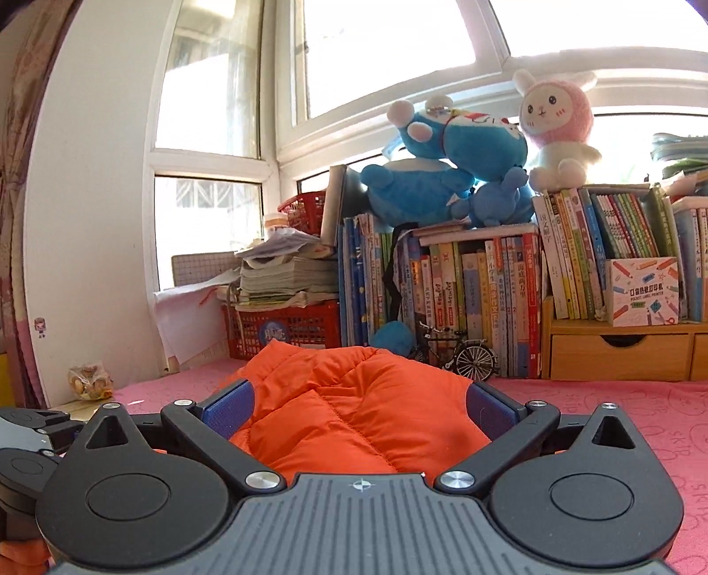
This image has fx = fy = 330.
The distance between the camera and the surface at [309, 318] comes out to 66.7 cm.
The distance between the camera and the surface at [361, 307] comes out to 62.0 cm.
The distance between the camera and the surface at [267, 295] comes out to 65.8 cm.
The distance between the camera and the surface at [363, 62] comes out to 77.4 cm.
The distance between the camera and the surface at [171, 78] comes out to 67.0 cm.
The distance between the camera and the surface at [288, 161] comes out to 97.5 cm.
